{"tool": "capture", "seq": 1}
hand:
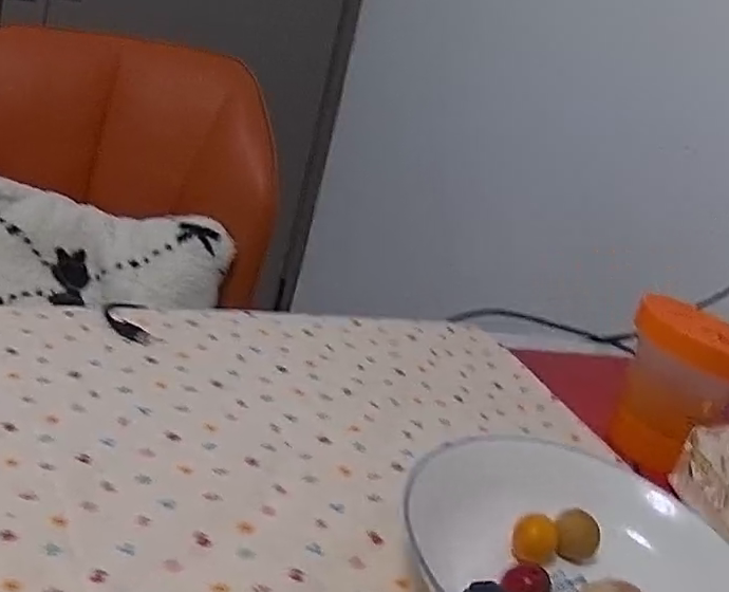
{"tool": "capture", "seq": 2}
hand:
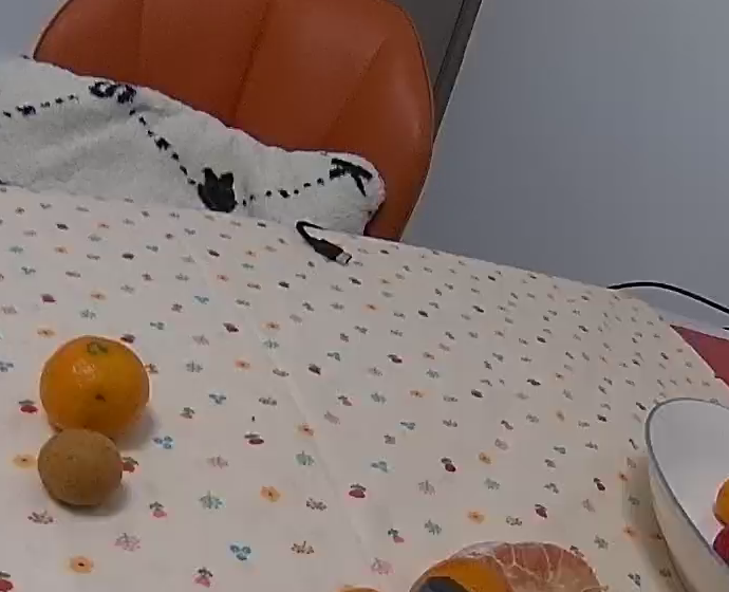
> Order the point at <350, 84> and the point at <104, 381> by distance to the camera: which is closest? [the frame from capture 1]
The point at <104, 381>.
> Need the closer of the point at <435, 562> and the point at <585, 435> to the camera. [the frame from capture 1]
The point at <435, 562>.
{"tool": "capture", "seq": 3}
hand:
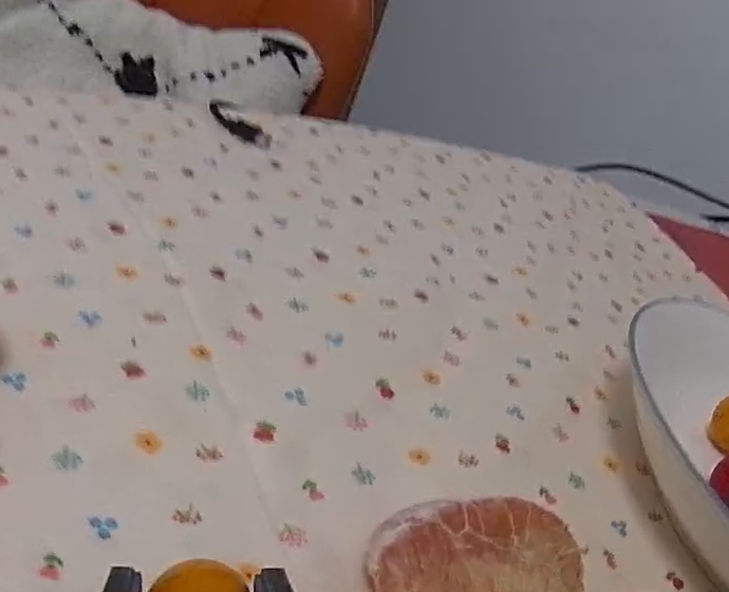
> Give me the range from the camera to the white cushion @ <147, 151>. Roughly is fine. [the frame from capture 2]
76 cm.
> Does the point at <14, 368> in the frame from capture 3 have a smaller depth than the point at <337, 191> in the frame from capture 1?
Yes.
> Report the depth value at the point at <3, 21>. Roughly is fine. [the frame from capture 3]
63 cm.
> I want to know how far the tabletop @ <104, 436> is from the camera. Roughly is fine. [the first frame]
37 cm.
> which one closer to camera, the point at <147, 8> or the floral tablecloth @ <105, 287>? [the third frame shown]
The floral tablecloth @ <105, 287>.
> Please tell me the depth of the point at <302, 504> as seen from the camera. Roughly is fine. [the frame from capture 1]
37 cm.
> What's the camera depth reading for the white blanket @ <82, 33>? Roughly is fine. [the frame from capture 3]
66 cm.
